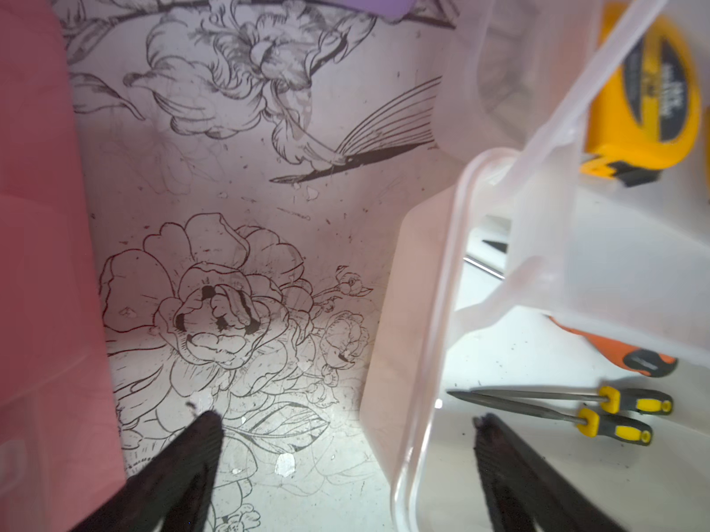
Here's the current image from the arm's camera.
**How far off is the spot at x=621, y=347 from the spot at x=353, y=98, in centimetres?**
approx 24.6 cm

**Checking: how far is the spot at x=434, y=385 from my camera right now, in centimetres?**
The depth is 10.5 cm.

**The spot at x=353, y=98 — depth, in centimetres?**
The depth is 17.8 cm.

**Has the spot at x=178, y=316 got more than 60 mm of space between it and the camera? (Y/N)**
Y

